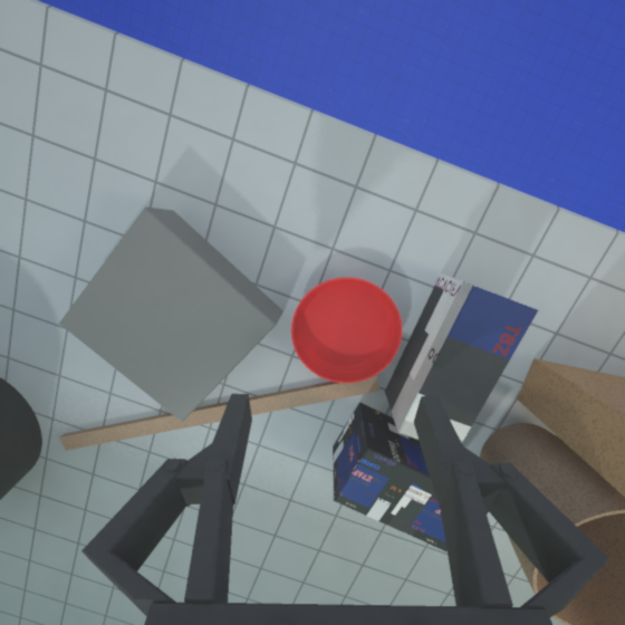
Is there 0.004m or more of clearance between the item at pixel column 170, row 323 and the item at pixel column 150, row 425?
Yes.

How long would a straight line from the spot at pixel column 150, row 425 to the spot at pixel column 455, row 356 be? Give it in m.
0.215

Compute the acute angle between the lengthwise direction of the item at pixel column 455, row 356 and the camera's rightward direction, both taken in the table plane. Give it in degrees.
70

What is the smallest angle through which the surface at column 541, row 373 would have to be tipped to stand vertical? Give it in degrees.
0

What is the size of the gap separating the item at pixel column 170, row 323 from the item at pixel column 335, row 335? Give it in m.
0.007

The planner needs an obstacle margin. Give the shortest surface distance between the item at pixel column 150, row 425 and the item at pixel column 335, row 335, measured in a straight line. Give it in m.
0.005

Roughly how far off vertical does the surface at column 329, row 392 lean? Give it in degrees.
89

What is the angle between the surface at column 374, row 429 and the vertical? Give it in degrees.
0

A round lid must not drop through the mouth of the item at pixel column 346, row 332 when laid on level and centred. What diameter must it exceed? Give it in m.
0.067

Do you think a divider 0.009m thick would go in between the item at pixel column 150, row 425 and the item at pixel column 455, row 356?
No.

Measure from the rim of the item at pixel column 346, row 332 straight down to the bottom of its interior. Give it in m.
0.013

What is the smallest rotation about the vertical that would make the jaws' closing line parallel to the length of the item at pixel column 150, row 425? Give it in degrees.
14

